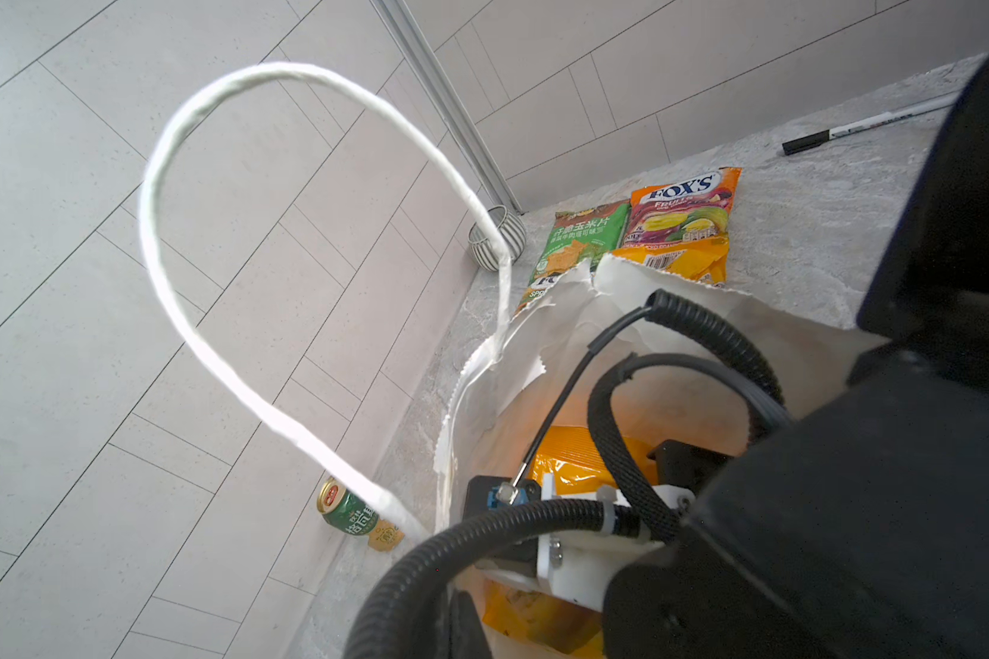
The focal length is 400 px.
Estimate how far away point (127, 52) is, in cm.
45.6
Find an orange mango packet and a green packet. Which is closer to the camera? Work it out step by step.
Orange mango packet: pixel (676, 239), depth ≈ 51.4 cm
Green packet: pixel (585, 236), depth ≈ 63.6 cm
Compare the depths: 51.4 < 63.6
Closer to the camera: orange mango packet
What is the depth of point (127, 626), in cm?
46.5
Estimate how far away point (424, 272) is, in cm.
75.6
